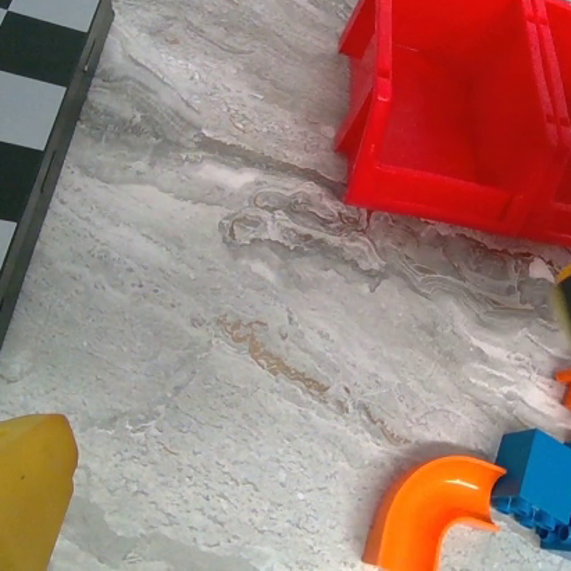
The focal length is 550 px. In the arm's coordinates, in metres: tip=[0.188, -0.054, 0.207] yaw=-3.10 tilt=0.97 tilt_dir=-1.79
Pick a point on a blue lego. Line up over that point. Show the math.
Blue lego: pixel (535, 491)
Where the gripper would land: (202, 491)
Offset right in the image ≈ 0.167 m
Offset up in the image ≈ 0.001 m
Image right, in the arm's axes = (cos(yaw), sin(yaw)) = (cos(-3.10), sin(-3.10)) = (-0.999, -0.042)
Image up, in the arm's axes = (-sin(yaw), cos(yaw)) = (0.042, -0.999)
Move = offset right · image right + offset up · image up = 0.167 · (-0.999, -0.042) + 0.001 · (0.042, -0.999) = (-0.167, -0.008) m
Target = tip + move = (0.188, -0.054) + (-0.167, -0.008) = (0.021, -0.062) m
Distance to move = √((-0.167)² + (-0.008)²) = 0.167 m
Lined up already (within 0.02 m)? 0.167 ≥ 0.02, so no
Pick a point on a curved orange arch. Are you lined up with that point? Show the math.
Curved orange arch: pixel (446, 493)
Where the gripper would land: (202, 491)
Offset right in the image ≈ 0.125 m
Offset up in the image ≈ 0.000 m
Image right, in the arm's axes = (cos(yaw), sin(yaw)) = (cos(-3.10), sin(-3.10)) = (-0.999, -0.042)
Image up, in the arm's axes = (-sin(yaw), cos(yaw)) = (0.042, -0.999)
Move = offset right · image right + offset up · image up = 0.125 · (-0.999, -0.042) + 0.000 · (0.042, -0.999) = (-0.125, -0.005) m
Target = tip + move = (0.188, -0.054) + (-0.125, -0.005) = (0.063, -0.059) m
Distance to move = √((-0.125)² + (-0.005)²) = 0.125 m
Lined up (within 0.02 m)? 0.125 ≥ 0.02, so no
